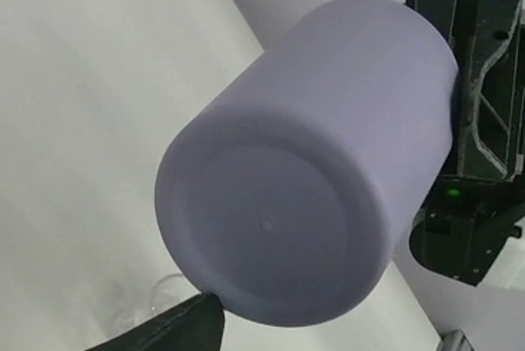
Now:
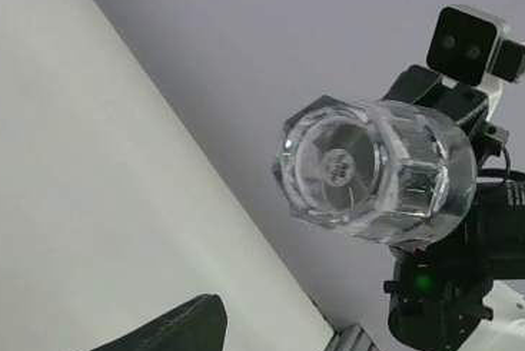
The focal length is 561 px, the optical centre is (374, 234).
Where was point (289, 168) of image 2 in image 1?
moved
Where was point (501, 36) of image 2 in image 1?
moved
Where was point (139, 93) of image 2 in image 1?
hidden
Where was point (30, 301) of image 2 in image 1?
hidden
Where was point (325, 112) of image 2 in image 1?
moved
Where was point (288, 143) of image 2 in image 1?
moved
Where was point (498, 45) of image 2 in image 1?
moved
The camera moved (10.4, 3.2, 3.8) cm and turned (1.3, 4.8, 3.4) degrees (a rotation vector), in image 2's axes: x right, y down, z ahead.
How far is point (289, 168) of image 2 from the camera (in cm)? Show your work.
Same point in image 1: it moved, so can't triangulate
Estimated depth: about 20.9 cm
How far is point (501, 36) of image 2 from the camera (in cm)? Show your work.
Same point in image 1: it moved, so can't triangulate
Estimated depth: about 34.6 cm
